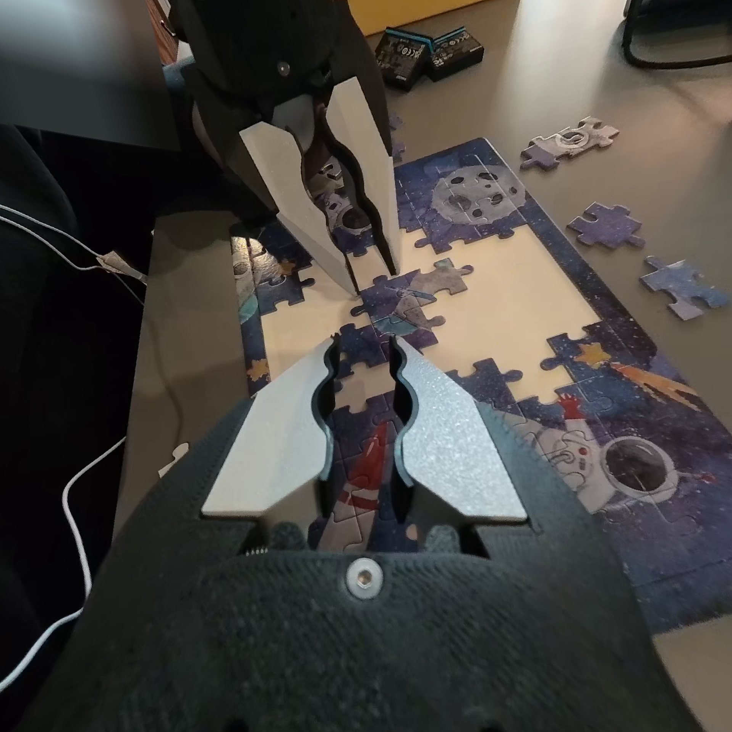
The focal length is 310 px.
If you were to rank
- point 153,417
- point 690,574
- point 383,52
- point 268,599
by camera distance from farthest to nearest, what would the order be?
point 383,52 → point 153,417 → point 690,574 → point 268,599

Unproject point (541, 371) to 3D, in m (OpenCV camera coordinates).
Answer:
(0.092, 0.003, 0.162)

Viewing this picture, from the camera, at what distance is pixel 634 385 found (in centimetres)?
15.1

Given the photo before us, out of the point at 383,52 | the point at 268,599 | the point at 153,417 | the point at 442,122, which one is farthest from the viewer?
the point at 383,52

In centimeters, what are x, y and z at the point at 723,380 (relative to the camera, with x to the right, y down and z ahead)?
(16.9, 0.7, 14.6)

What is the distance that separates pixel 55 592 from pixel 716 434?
32.3 cm

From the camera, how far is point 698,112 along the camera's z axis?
0.218 meters

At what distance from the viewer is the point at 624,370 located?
0.155 metres

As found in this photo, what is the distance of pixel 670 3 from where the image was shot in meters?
0.239

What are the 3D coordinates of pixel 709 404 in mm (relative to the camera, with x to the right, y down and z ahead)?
(159, 17, 143)

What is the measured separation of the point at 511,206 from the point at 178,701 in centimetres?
26.1

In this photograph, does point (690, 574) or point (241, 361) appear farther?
point (241, 361)

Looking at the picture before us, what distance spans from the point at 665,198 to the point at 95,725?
0.307m

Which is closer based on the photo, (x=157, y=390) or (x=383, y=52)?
(x=157, y=390)

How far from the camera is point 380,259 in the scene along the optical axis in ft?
0.693

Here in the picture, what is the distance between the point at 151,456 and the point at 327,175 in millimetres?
244

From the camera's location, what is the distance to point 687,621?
0.114 metres

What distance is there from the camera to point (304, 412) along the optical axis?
0.291 feet

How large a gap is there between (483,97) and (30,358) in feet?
1.246

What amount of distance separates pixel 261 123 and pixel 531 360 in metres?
0.187

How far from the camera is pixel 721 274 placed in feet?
0.547

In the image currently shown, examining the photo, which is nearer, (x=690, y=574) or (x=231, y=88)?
(x=690, y=574)

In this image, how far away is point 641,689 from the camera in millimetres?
42
